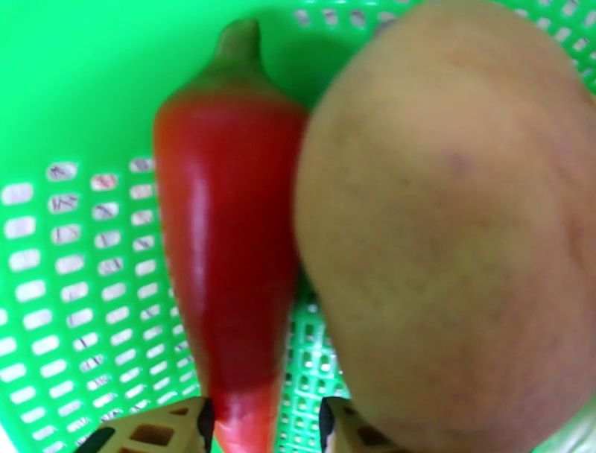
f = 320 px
Operator: Now find how far the spot at pixel column 56, row 394 is from the spot at pixel column 198, row 435. Answer in centimetres. Just the number.
Robot: 4.8
Operator: How far away from the viewer does the spot at pixel column 56, row 394 sit, in centimetres? Just the number.
Robot: 6.8
Operator: Is the spot at pixel column 198, row 435 less than 3.1 cm out from the lens? Answer yes or no.
Robot: No
Operator: What depth does the camera see the spot at pixel column 94, row 331 at, in centimetres? Just the number.
Robot: 8.3
Operator: How far off is the spot at pixel column 361, row 439 from the spot at pixel column 131, row 418, in centimetres? Just the number.
Robot: 6.0
Operator: Camera distance of the spot at pixel column 80, row 394, in centimetres? Just the number.
Robot: 7.7
